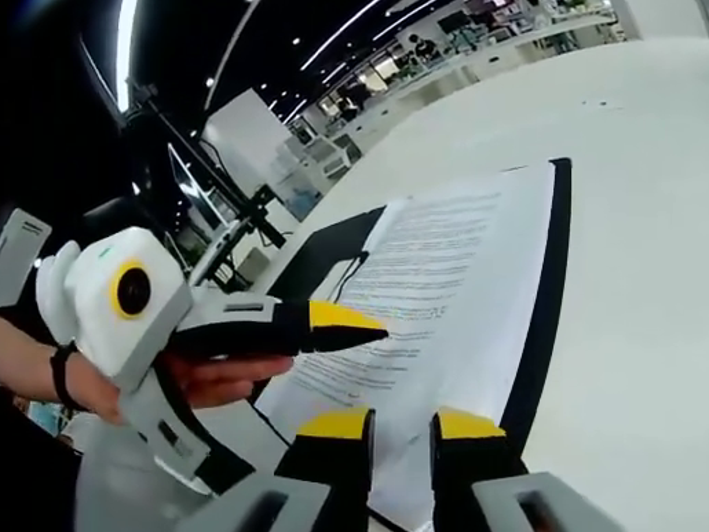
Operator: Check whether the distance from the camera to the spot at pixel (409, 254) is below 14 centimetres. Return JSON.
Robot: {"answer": false}
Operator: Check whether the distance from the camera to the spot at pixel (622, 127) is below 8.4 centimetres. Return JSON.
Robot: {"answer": false}
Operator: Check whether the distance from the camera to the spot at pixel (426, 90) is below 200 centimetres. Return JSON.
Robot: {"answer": false}
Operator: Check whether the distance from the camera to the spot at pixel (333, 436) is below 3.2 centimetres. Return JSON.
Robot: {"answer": false}
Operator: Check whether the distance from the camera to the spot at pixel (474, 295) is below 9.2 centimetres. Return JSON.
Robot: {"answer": false}
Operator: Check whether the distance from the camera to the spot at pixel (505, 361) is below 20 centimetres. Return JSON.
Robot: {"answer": true}
